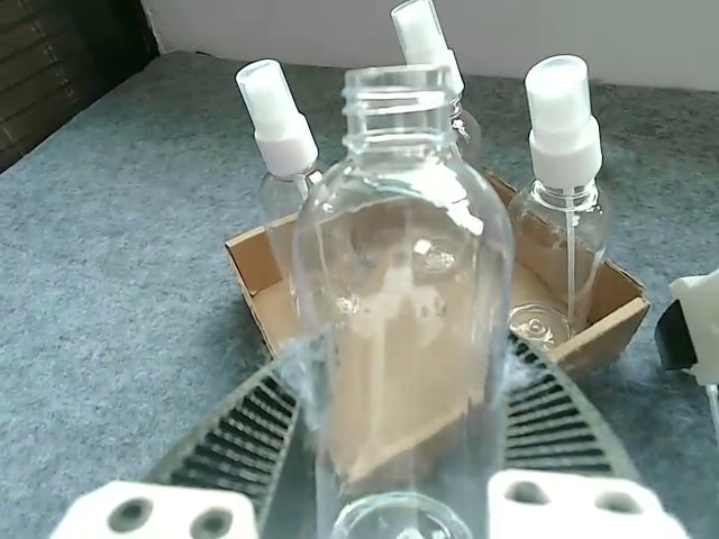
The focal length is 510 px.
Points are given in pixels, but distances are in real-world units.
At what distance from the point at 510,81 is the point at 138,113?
0.342m

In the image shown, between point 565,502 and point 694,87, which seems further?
point 694,87

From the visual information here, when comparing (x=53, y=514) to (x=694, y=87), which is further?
(x=694, y=87)

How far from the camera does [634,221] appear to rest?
0.309 meters

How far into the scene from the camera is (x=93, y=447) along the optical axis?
25.5 centimetres

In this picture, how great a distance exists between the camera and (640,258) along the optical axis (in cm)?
29.0

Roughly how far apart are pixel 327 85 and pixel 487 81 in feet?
0.473

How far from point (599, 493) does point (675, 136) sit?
362 millimetres

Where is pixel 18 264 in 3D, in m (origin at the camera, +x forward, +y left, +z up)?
(0.359, 0.240, 0.003)

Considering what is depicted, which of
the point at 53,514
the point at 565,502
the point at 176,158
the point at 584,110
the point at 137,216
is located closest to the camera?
the point at 565,502

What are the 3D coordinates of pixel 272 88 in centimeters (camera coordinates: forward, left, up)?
(18.6, 3.2, 6.6)

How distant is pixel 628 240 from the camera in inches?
11.80

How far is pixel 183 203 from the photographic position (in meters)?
0.381

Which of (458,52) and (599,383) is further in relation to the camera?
(458,52)

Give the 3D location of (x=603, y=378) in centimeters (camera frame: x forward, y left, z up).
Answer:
(24.4, -11.7, -5.3)

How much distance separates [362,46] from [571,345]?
369 mm

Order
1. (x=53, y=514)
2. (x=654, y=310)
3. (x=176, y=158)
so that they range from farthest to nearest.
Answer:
(x=176, y=158)
(x=654, y=310)
(x=53, y=514)

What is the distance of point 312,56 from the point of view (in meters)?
0.504

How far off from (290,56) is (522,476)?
1.674 ft

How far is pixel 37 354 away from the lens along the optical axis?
30.1 centimetres

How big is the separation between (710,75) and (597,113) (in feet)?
0.301

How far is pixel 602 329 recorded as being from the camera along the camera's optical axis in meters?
0.213

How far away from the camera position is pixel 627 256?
0.292 metres
